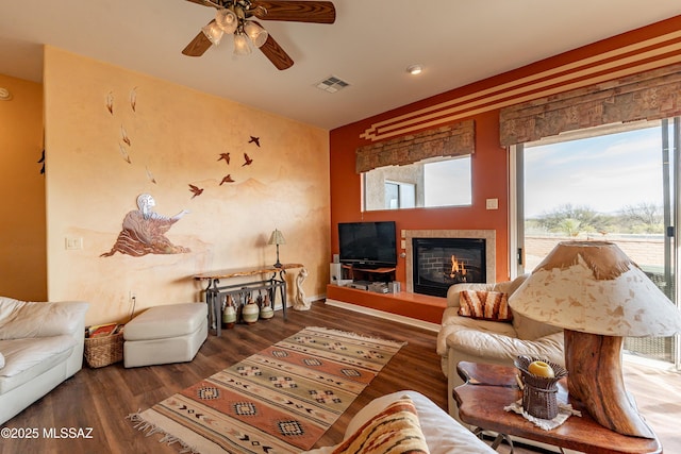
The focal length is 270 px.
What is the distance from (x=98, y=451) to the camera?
153 cm

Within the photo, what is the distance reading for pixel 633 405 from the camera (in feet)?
3.27

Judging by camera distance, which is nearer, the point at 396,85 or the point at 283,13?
the point at 283,13

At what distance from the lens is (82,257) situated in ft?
8.79

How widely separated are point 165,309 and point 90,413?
103cm

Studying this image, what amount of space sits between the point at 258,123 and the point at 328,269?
2.74 m

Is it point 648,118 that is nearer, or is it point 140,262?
point 648,118

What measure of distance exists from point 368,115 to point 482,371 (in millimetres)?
3924

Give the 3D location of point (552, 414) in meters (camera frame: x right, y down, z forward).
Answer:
(0.76, 0.67, 0.96)

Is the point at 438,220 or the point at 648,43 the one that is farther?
the point at 438,220

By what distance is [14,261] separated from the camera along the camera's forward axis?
315 centimetres

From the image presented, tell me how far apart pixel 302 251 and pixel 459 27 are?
3.57 m

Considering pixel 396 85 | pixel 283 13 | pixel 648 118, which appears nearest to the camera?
pixel 283 13

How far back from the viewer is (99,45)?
252 centimetres

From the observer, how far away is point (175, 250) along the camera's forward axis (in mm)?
3244

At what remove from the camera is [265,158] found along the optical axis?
13.4 feet

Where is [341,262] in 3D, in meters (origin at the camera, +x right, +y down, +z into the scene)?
(0.01, 0.60, 4.57)

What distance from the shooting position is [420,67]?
291 cm

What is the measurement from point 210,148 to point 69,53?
1.46 meters

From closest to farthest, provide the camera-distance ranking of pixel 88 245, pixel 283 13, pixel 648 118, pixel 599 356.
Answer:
pixel 599 356, pixel 283 13, pixel 648 118, pixel 88 245

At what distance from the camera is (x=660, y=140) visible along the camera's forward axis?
2.35 meters

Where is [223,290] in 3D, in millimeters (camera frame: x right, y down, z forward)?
(-1569, 860, 3578)

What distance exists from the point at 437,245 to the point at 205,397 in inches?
120
